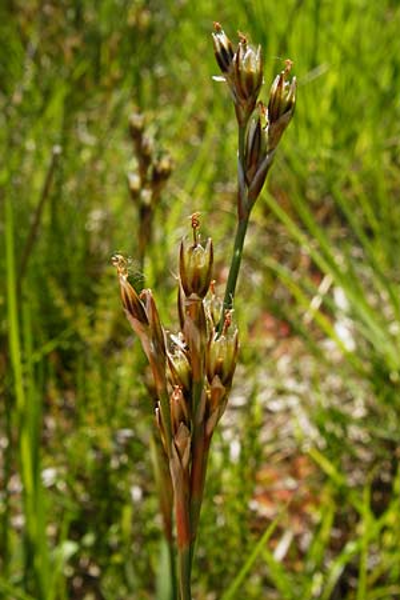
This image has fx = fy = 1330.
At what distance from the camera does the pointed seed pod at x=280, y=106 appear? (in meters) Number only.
0.123
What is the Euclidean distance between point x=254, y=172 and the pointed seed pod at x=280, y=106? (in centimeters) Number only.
0.7
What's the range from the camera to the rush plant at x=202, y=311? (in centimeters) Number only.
11.4
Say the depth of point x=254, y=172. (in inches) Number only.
4.8
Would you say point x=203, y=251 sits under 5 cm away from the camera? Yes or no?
no
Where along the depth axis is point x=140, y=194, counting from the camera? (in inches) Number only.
6.5
